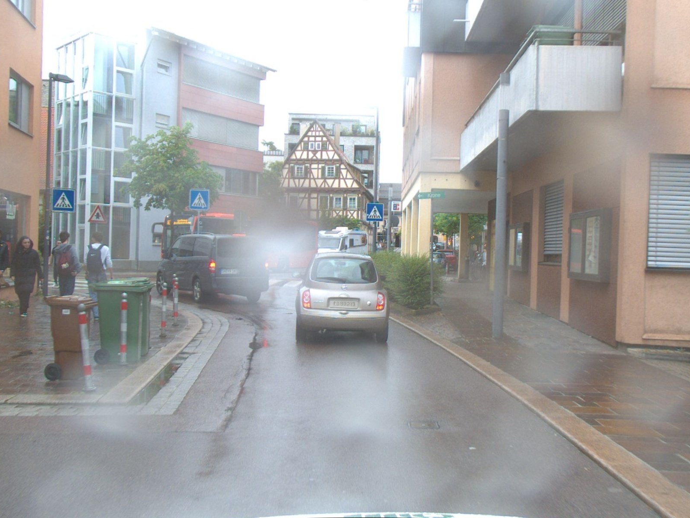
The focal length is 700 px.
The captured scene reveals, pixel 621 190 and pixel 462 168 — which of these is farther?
pixel 462 168

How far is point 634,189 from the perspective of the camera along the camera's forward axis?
10880 mm

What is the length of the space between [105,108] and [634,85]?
116 feet

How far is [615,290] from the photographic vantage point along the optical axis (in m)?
11.5

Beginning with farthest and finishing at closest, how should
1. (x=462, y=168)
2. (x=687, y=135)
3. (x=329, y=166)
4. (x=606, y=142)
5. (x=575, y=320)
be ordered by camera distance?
(x=329, y=166) → (x=462, y=168) → (x=575, y=320) → (x=606, y=142) → (x=687, y=135)

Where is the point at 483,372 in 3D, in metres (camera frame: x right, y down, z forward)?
(1.85, 1.44, 9.25)

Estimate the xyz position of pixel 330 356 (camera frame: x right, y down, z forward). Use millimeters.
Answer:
(-228, 1466, 11051)

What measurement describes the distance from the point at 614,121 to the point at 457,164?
28.4ft

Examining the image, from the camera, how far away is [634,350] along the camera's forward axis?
35.6ft

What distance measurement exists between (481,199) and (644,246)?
13239 millimetres

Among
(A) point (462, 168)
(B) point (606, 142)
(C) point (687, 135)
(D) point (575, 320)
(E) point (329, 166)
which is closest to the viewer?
(C) point (687, 135)

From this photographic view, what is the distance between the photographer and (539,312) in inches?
636

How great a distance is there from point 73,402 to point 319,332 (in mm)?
4888

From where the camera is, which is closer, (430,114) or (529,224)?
(529,224)

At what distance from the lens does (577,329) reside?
524 inches

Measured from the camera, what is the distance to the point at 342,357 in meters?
11.6

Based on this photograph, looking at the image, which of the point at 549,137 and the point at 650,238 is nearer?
the point at 650,238

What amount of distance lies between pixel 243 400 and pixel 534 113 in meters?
7.22

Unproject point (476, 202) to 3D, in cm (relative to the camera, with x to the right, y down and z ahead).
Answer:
(484, -199, 2547)

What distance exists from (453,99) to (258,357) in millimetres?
12186

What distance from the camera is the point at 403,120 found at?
32.1m

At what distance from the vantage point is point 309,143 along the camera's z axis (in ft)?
231

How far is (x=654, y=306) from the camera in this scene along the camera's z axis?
11.0 m
